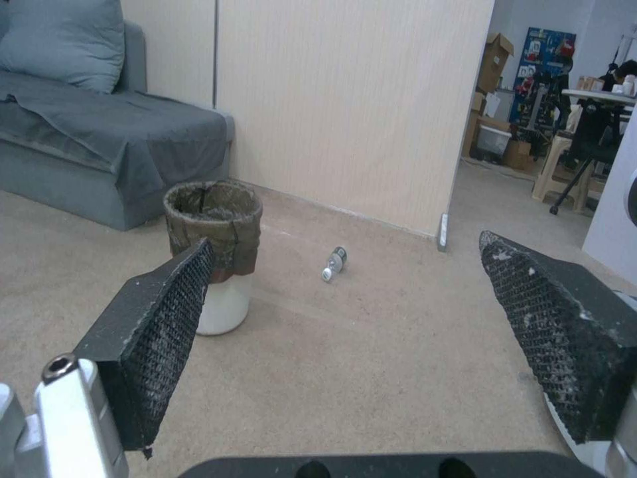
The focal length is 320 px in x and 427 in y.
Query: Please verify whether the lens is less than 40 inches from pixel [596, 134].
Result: no
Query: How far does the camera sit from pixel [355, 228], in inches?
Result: 61.6 inches or so.
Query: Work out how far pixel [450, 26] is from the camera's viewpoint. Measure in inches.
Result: I'd say 54.3 inches.
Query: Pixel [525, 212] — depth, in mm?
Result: About 2373 millimeters from the camera.
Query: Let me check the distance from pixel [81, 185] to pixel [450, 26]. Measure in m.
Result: ~1.563 meters
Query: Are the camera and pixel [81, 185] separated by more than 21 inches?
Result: yes
